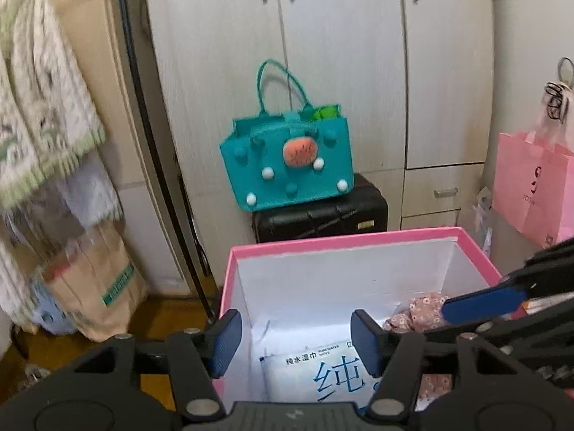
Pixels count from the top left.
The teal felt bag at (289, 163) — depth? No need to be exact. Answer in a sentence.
The teal felt bag at (289, 163) is at a depth of 696 millimetres.
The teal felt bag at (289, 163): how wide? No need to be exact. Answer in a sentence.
The teal felt bag at (289, 163) is roughly 285 millimetres across.
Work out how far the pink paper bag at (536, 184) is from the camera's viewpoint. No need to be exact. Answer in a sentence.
The pink paper bag at (536, 184) is at a depth of 653 millimetres.
